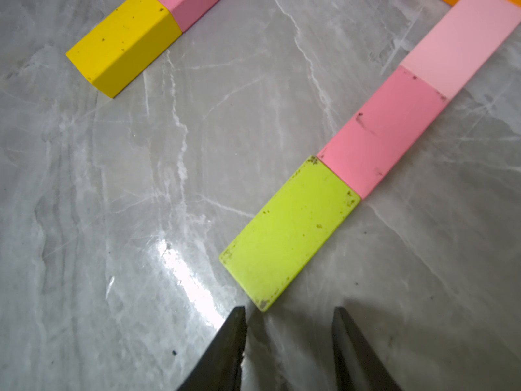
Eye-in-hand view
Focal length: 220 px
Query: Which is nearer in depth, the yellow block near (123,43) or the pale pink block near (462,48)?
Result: The pale pink block is closer.
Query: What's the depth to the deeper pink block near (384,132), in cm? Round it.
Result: About 10 centimeters from the camera.
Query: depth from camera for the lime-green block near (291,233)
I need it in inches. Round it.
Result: That's 4 inches.
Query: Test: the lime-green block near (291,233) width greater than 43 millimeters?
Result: no
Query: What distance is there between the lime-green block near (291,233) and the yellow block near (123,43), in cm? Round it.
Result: 14 centimeters or so.
